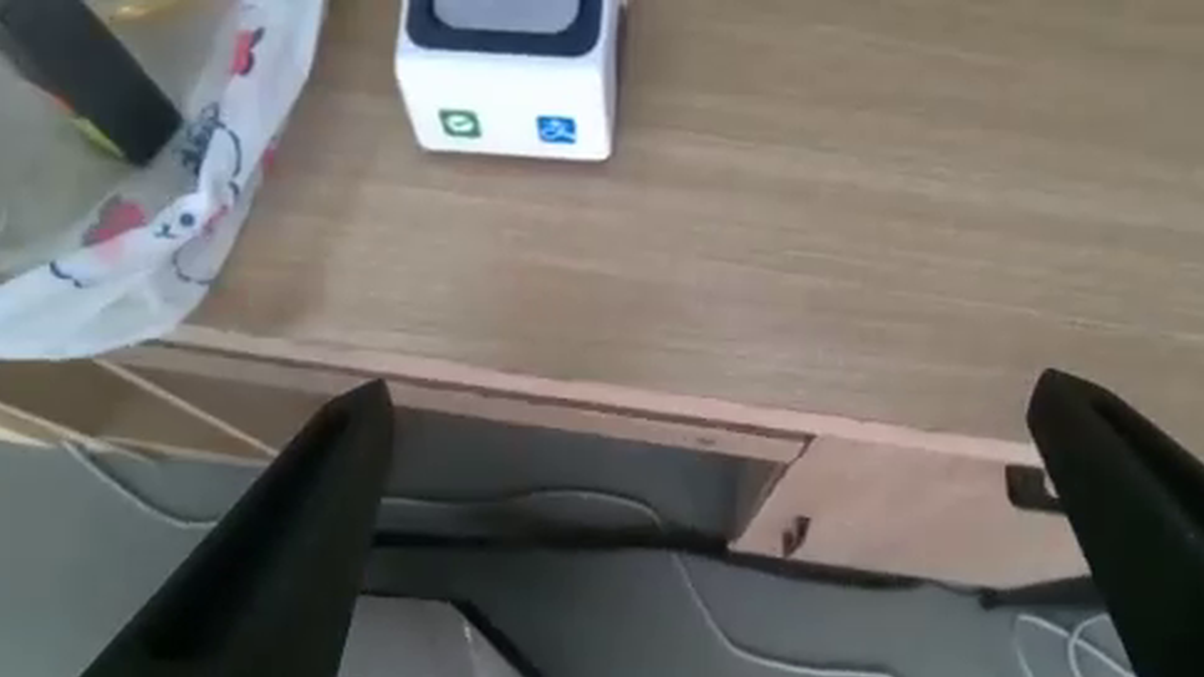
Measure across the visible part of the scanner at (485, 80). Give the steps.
Actual size: about 9.8 cm
Endpoints: (396, 80), (615, 80)
Apparent size = 615 - 396 = 219 px
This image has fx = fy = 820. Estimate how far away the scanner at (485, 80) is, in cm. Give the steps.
Depth = focal length * actual size / apparent size = 820 * 9.8 / 219 = 36.7 cm
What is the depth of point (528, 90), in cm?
36.1
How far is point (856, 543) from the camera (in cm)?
79.8
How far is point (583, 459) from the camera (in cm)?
108.6
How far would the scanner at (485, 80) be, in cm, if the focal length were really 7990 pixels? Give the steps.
Depth = focal length * actual size / apparent size = 7990 * 9.8 / 219 = 357.5 cm
